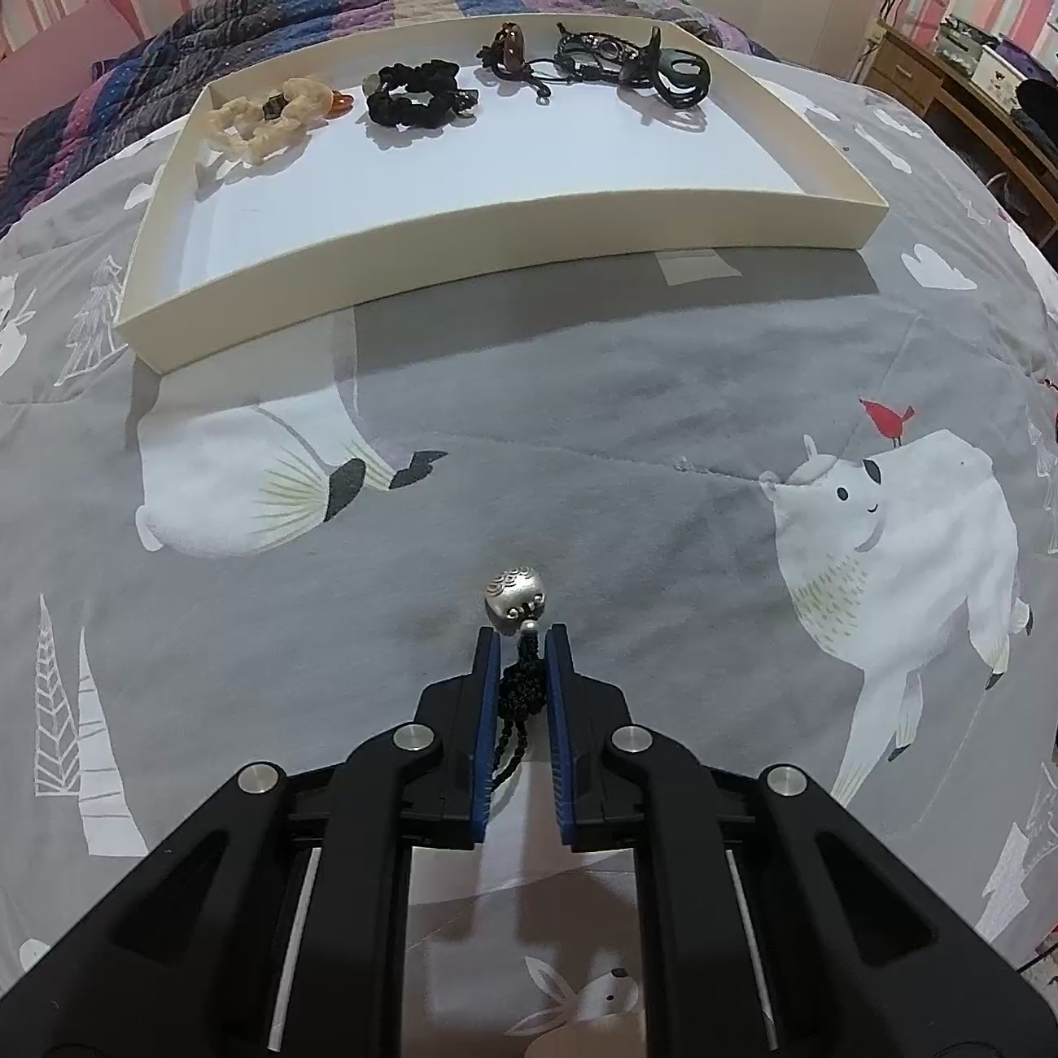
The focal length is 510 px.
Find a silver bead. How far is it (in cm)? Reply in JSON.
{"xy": [516, 601], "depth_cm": 13.2}
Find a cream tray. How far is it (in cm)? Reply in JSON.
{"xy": [521, 219], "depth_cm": 14.3}
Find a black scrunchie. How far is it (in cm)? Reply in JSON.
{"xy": [415, 93], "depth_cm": 19.9}
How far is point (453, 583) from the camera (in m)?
0.14
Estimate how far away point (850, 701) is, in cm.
12.7
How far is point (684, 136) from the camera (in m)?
0.21
